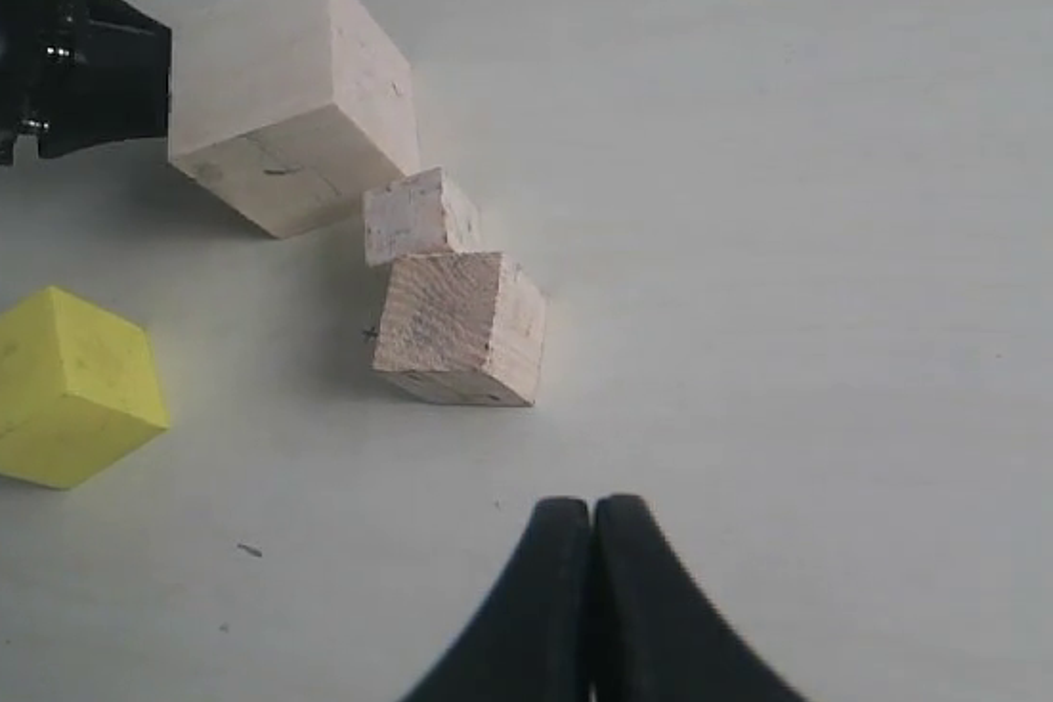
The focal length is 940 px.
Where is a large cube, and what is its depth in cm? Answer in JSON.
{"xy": [67, 398], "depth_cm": 39.9}
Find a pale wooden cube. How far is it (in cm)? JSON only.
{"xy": [291, 88], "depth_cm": 38.8}
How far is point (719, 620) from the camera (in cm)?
8.7
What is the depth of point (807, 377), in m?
0.36
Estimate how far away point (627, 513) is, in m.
0.11
